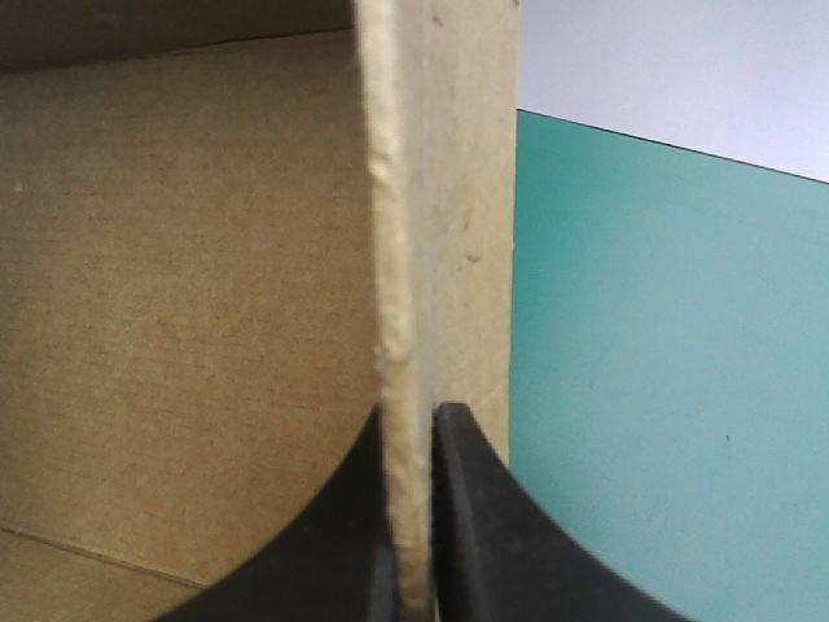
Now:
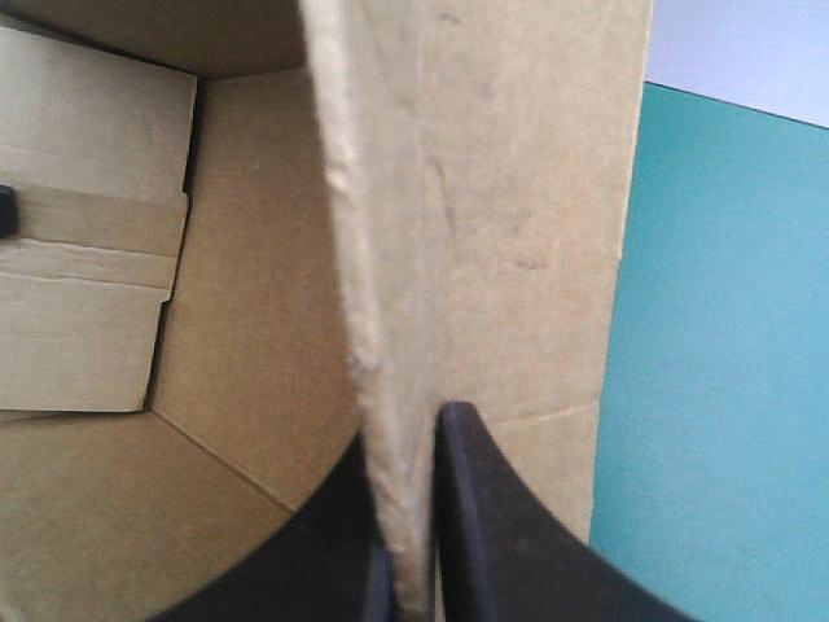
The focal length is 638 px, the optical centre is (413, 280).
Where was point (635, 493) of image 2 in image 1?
hidden
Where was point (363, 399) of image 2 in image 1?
moved
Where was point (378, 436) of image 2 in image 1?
moved
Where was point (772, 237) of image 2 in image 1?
[578, 243]
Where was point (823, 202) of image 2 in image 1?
[619, 210]
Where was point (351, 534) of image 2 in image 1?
on the gripper
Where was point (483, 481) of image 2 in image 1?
on the gripper
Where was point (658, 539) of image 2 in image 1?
hidden
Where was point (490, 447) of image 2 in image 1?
on the gripper
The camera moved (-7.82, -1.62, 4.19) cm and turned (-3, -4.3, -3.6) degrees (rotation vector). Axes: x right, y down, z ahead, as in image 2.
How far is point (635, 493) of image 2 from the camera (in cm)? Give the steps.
Match in image 1: hidden, so can't triangulate
Depth by eye ≈ 39.7 cm
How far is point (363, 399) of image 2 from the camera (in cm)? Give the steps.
Match in image 1: it moved, so can't triangulate
Depth by eye ≈ 7.5 cm
